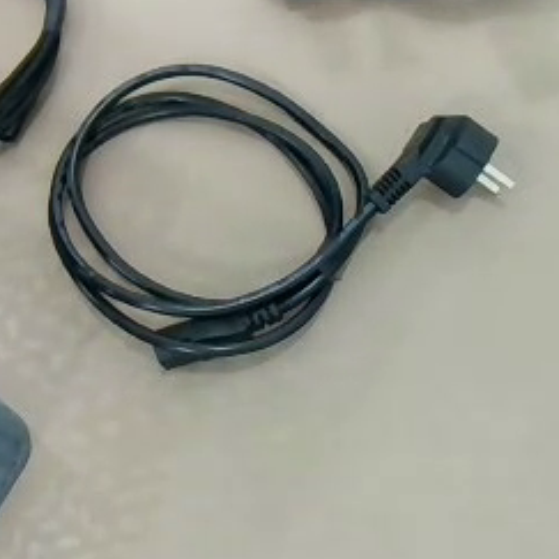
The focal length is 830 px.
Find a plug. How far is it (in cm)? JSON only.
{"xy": [449, 150], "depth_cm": 38.8}
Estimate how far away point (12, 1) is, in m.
0.45
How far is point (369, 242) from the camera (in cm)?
41.0
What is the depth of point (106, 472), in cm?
38.2
